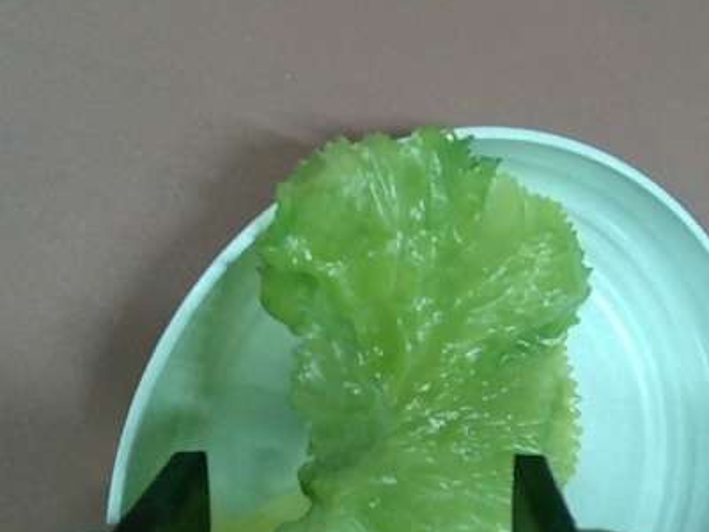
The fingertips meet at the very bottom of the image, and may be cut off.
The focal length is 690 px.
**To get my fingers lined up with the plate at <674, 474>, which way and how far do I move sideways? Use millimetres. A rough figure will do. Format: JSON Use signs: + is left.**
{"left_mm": -101}

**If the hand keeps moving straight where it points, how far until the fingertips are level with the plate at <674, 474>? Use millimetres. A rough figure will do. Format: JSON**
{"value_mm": 62}

